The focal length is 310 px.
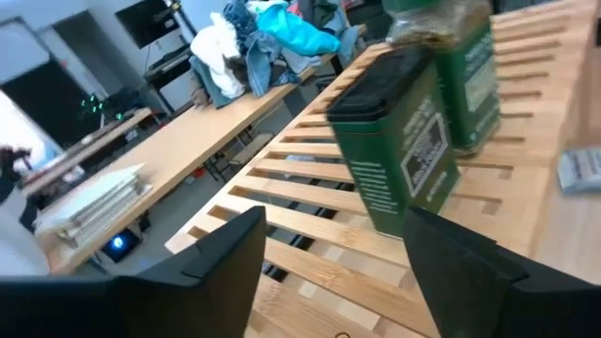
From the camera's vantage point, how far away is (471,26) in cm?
16.3

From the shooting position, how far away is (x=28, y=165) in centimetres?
280.1

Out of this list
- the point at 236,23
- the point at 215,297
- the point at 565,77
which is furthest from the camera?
the point at 236,23

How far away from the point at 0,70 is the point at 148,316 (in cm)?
372.2

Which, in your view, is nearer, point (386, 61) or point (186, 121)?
point (386, 61)

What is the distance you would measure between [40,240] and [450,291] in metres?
1.137

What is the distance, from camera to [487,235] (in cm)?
14.8

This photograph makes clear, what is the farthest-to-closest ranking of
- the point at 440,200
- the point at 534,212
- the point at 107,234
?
the point at 107,234 > the point at 440,200 > the point at 534,212

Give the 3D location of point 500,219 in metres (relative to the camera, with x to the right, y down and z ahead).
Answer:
(0.100, 0.023, 0.153)

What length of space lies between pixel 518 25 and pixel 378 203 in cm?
30.0

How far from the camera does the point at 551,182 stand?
6.62 inches

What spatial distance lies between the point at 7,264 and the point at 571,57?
1.020m

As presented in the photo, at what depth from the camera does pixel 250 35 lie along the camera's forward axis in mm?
1261

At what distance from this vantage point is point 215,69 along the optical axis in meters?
1.345

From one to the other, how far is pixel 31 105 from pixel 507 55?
360.6 centimetres

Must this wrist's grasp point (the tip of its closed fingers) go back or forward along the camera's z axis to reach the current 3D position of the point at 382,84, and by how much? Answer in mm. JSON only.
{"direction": "forward", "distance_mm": 26}

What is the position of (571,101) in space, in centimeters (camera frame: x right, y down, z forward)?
(18.0, -4.8, 20.2)

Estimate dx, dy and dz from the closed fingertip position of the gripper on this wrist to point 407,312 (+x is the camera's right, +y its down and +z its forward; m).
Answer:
(0.037, 0.045, 0.029)

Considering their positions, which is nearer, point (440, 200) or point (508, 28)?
point (440, 200)

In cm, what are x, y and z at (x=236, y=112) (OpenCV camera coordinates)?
(-27.0, -24.4, 122.2)

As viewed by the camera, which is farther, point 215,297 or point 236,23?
point 236,23

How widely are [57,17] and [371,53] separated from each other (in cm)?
397.2

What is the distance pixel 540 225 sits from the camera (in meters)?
0.147

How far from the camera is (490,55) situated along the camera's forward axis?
182 millimetres

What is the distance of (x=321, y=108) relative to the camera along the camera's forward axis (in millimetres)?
371

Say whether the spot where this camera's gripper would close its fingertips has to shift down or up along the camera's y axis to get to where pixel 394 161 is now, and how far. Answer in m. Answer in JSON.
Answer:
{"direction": "up", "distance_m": 0.024}

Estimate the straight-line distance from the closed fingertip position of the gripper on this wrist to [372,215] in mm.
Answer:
67
